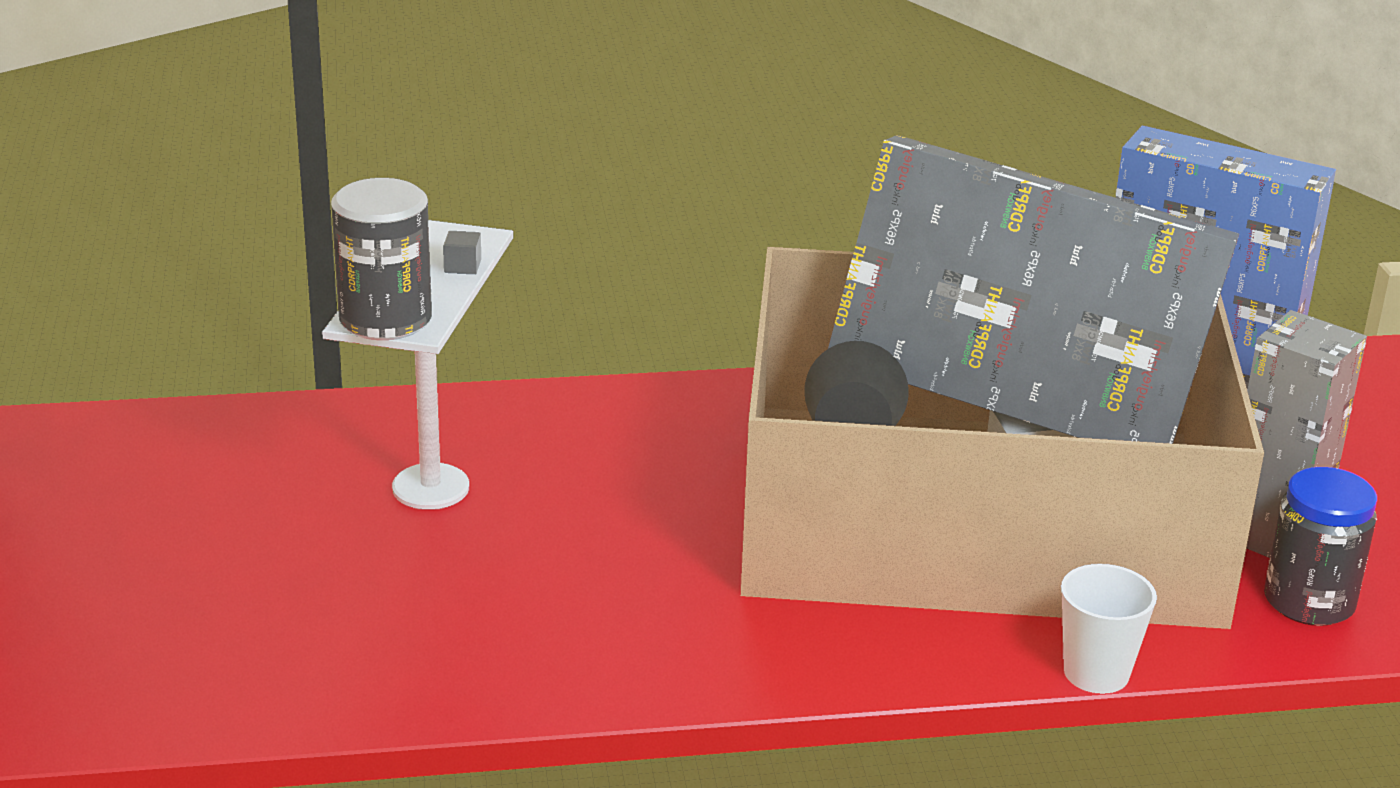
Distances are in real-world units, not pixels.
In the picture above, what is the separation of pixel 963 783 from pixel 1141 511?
4.223 feet

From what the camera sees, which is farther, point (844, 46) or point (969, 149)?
point (844, 46)

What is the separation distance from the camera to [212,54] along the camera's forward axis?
5.041 m

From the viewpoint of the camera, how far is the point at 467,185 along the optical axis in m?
4.484

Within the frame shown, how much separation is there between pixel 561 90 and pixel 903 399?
3169 millimetres

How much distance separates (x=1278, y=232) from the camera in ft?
6.248

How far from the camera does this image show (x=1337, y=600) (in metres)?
1.767

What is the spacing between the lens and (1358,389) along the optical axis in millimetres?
2117

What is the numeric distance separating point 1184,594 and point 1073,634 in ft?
0.443

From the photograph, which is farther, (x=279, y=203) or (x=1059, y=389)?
(x=279, y=203)

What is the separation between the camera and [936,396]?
2.030 meters

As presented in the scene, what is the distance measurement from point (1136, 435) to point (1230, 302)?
19.3cm

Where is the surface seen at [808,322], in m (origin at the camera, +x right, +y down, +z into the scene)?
(0.099, -0.065, 2.000)

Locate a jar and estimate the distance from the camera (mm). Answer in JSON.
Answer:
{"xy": [1321, 546], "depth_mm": 1741}

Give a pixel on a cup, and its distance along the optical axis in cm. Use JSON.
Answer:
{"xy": [1103, 625], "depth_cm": 165.8}

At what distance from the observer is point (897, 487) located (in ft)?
5.687

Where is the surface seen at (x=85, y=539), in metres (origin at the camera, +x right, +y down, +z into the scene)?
(-0.518, 0.123, 1.842)

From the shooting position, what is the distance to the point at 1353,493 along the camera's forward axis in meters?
1.750
